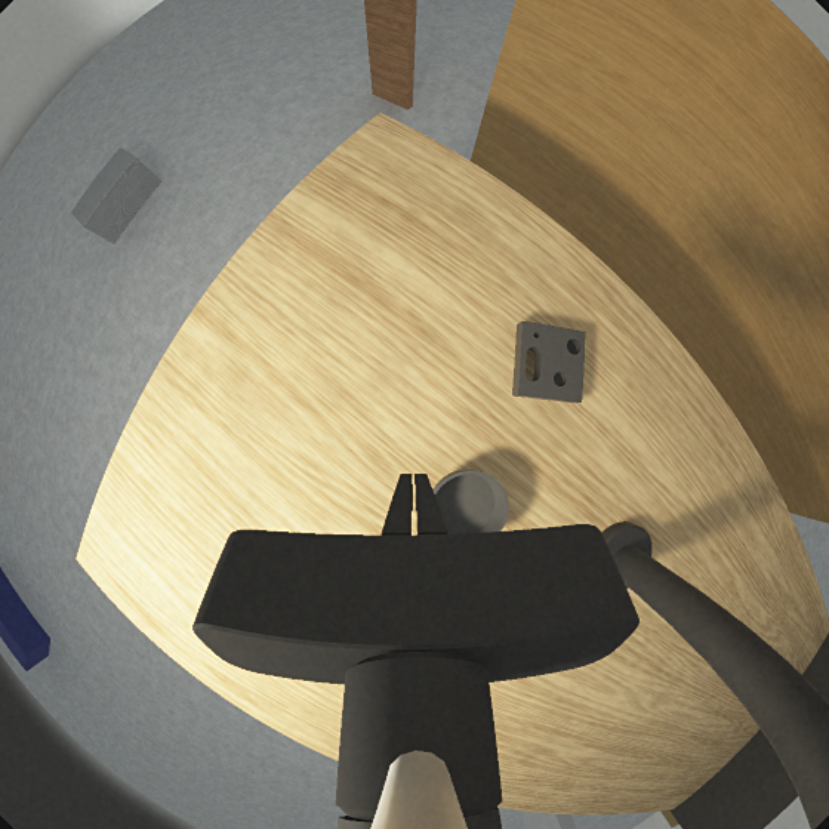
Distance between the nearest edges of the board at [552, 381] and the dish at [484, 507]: 8.2 cm
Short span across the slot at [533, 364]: 1.7 cm
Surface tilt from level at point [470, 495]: 0°
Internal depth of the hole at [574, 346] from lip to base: 1.2 cm
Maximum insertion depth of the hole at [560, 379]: 1.0 cm
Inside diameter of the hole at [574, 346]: 1.7 cm
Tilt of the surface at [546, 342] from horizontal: 1°
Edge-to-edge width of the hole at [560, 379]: 1.5 cm
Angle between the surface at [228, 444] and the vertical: 90°
